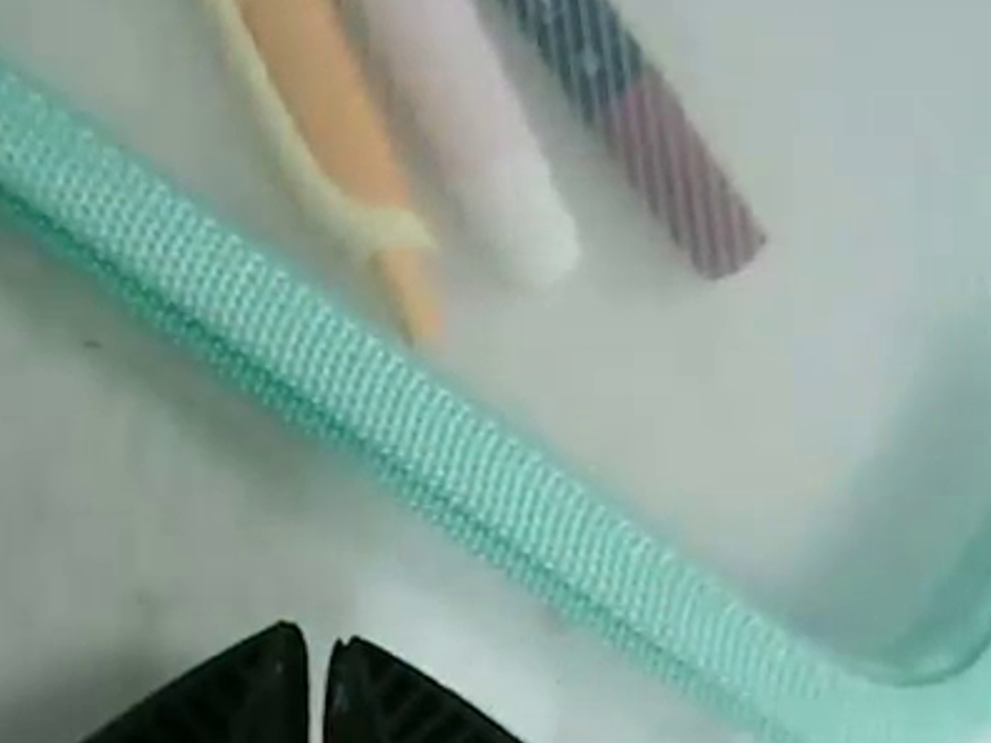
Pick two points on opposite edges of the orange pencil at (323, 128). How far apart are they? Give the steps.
Physical size ≈ 1.6 cm
Edge pixels: (275, 150), (375, 105)
Apparent size = √((375 − 275)² + (150 − 105)²) = 110 px
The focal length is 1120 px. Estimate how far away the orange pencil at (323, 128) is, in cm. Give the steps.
Depth = focal length × physical size ÷ apparent size = 1120 × 1.6 ÷ 110 = 16.3 cm
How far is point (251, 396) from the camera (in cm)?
14.8
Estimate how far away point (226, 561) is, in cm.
15.0
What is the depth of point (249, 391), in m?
0.146
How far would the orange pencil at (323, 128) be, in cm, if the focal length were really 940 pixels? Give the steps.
Depth = focal length × physical size ÷ apparent size = 940 × 1.6 ÷ 110 = 13.7 cm
